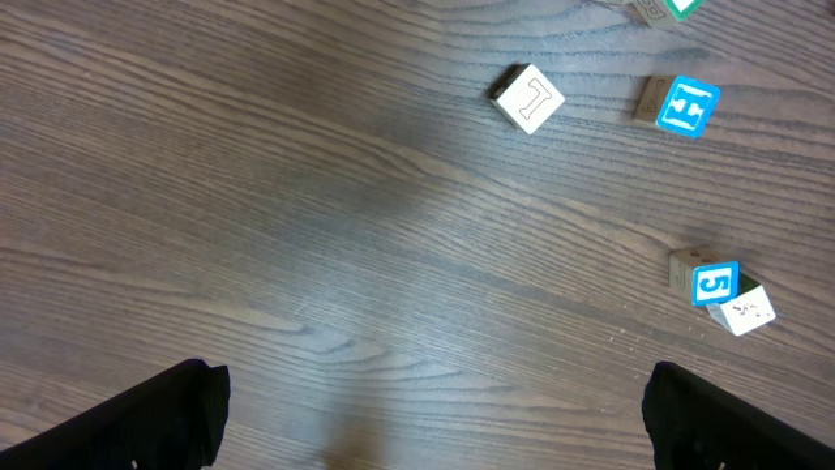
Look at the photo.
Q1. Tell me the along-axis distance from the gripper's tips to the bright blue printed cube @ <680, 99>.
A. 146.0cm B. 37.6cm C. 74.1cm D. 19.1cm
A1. D

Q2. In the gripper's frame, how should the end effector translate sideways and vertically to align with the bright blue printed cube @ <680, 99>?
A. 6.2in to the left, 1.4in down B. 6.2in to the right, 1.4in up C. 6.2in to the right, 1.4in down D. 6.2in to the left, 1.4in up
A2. B

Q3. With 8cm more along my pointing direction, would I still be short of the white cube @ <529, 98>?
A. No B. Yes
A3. B

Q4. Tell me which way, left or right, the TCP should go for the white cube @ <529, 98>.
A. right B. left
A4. A

